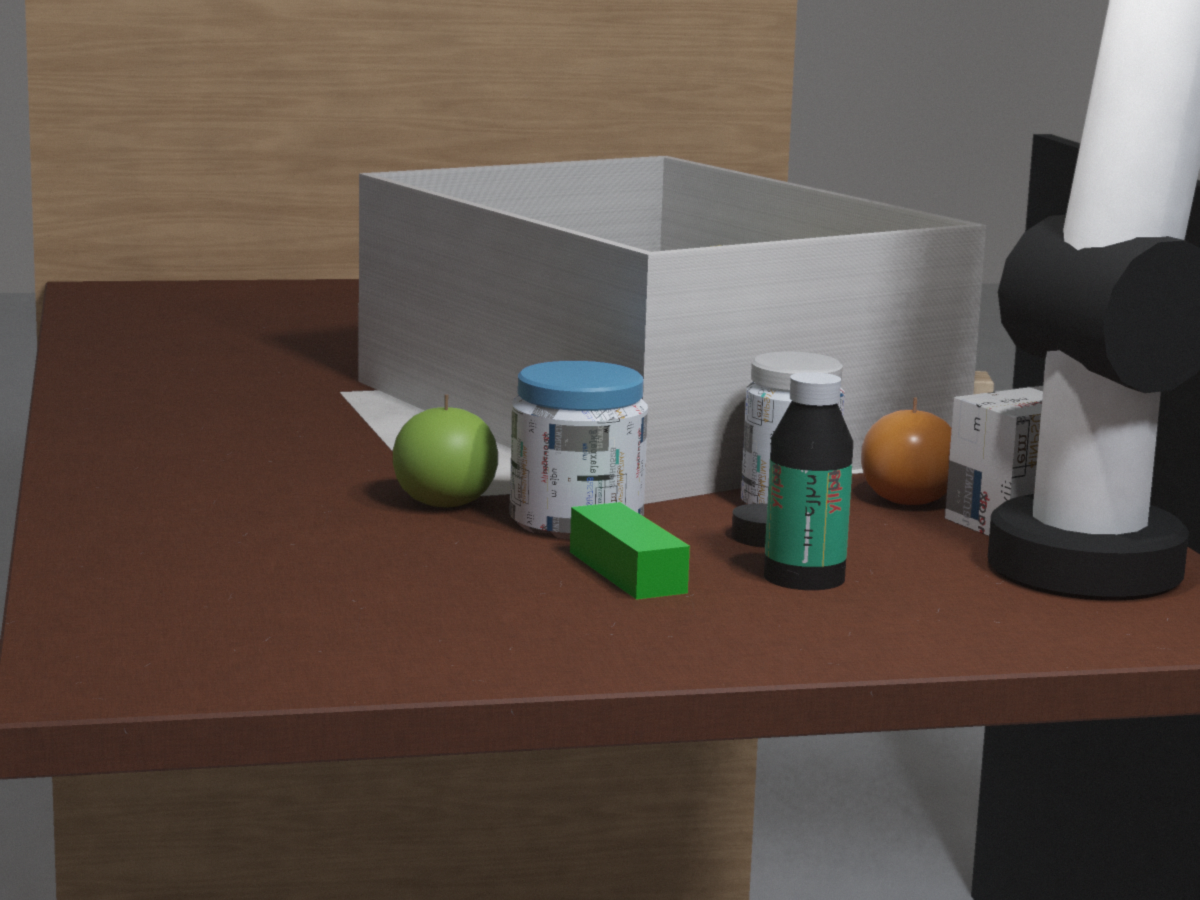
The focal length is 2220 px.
<question>Determine whether the bottle at (809, 488) or the surface at (1162, 470) is closer to the camera.</question>
<answer>bottle at (809, 488)</answer>
<question>What is the distance between the camera and the block at (629, 550)? (in meters) Leave out the unit.</question>
<answer>1.31</answer>
<question>Quick sanity check: the surface at (1129, 530) more than 0.9 meters out from the camera?</question>
<answer>yes</answer>
<question>What's the range from the camera to the surface at (741, 230)? (in meters) Leave out the unit.</question>
<answer>1.84</answer>
<question>What distance separates the jar at (576, 442) from the camera? (in meters) Leave out the unit.</question>
<answer>1.39</answer>
<question>Compute the depth of the surface at (314, 15) in camera coordinates. (in meters) Leave out the unit.</question>
<answer>2.17</answer>
<question>please estimate depth for the surface at (615, 512)
(in meters) Leave out the unit.</question>
<answer>1.37</answer>
